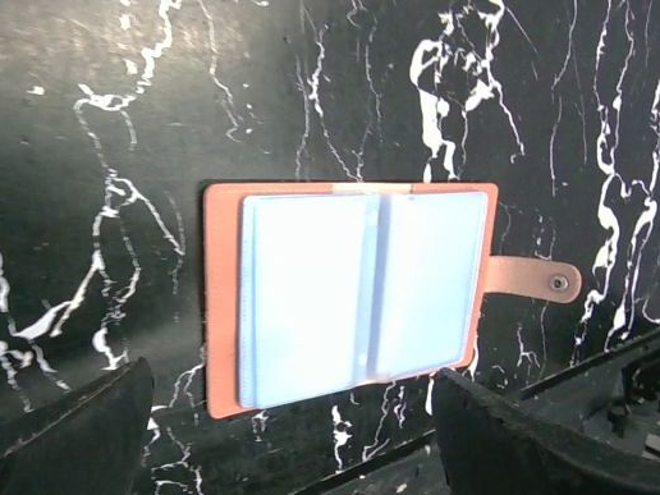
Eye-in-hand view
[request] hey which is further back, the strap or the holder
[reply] strap
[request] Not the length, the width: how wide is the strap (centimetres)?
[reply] 2.1
